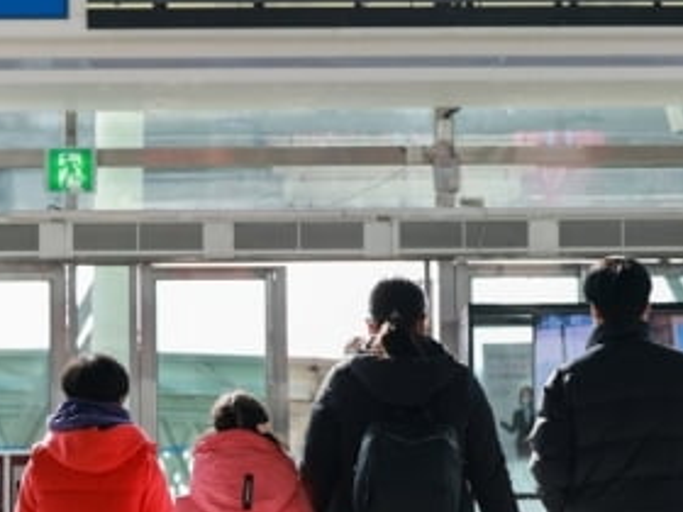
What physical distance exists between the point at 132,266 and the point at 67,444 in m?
6.54

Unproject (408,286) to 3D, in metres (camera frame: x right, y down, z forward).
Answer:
(0.19, 0.09, 6.65)

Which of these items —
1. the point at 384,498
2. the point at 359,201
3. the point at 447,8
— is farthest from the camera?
the point at 359,201

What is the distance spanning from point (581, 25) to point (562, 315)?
170 centimetres

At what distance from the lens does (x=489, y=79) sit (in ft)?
38.9

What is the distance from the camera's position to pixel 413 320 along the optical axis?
6.67 meters

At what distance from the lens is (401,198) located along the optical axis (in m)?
13.3

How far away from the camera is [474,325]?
12593mm

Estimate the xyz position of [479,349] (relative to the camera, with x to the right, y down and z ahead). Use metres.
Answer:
(0.74, 0.50, 12.66)

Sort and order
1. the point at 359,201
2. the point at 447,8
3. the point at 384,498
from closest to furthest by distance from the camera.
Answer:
the point at 384,498
the point at 447,8
the point at 359,201

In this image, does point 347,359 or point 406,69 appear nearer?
point 347,359

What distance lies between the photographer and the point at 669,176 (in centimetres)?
1328

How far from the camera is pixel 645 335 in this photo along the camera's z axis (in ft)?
22.8

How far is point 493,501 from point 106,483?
112cm

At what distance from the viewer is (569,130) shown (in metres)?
13.3

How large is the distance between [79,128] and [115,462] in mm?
6824

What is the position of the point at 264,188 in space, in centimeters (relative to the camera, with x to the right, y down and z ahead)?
(-43, -38, 1333)

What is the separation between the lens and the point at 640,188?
13.3 m

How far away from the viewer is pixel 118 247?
13.2 metres

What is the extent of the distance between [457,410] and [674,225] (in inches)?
261

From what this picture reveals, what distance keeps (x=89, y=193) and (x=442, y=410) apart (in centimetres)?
699

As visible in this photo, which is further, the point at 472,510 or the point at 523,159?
the point at 523,159

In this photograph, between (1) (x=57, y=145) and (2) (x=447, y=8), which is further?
(1) (x=57, y=145)
